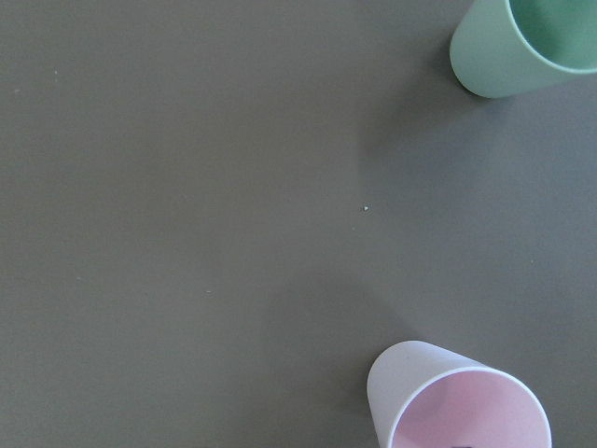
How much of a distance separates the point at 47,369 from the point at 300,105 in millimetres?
227

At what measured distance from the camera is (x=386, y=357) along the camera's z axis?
0.273m

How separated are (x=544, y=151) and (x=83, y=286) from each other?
0.312 meters

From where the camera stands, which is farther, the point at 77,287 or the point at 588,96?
the point at 588,96

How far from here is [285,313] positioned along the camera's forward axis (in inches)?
10.92

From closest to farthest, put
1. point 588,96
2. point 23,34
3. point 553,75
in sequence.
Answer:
point 553,75 < point 23,34 < point 588,96

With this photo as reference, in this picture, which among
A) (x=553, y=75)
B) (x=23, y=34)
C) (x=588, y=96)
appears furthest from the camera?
(x=588, y=96)

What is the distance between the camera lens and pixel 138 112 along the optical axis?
0.270 metres

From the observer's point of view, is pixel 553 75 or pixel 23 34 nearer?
pixel 553 75

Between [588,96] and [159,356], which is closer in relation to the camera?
[159,356]

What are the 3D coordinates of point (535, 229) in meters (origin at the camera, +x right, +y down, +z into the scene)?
(0.159, 0.002, 0.292)

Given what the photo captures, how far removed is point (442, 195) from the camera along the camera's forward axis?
286mm

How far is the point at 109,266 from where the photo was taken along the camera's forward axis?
0.883ft

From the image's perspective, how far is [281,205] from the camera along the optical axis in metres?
0.277

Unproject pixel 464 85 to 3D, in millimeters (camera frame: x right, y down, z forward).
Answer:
(108, -92, 284)

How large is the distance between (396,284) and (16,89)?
26.7 cm

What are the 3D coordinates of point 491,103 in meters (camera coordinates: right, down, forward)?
(0.128, -0.082, 0.288)

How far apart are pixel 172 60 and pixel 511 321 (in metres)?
0.279

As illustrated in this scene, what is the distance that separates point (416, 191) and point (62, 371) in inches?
9.83

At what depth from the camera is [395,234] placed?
284 millimetres

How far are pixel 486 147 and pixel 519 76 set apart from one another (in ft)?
0.199

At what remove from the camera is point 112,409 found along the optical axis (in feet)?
0.883

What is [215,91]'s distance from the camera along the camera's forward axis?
0.899ft
